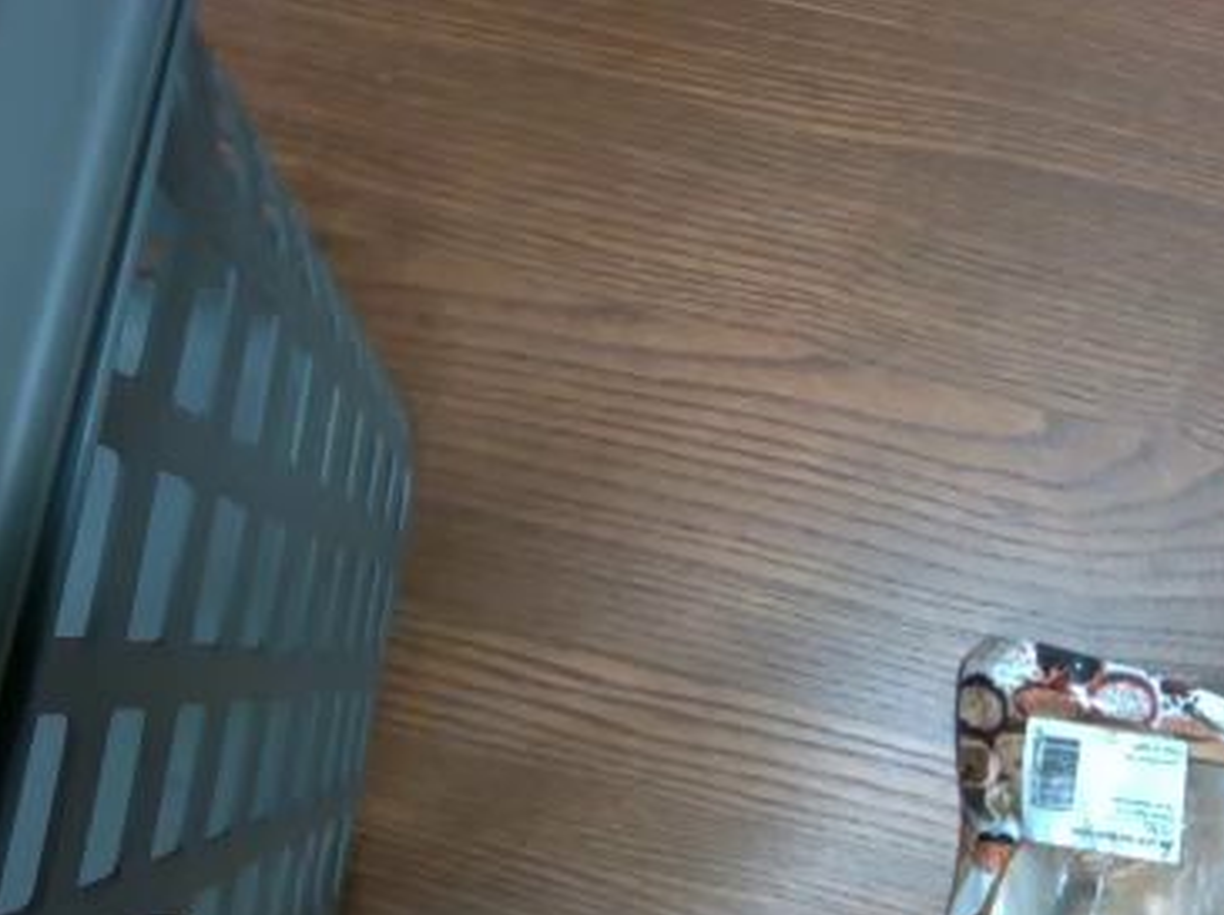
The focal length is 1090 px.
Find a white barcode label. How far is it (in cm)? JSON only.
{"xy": [1101, 796], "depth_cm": 33.9}
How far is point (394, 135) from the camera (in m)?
0.392
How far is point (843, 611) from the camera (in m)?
0.380
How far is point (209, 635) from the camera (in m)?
0.187
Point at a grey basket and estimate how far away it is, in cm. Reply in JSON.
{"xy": [45, 477], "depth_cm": 10.0}
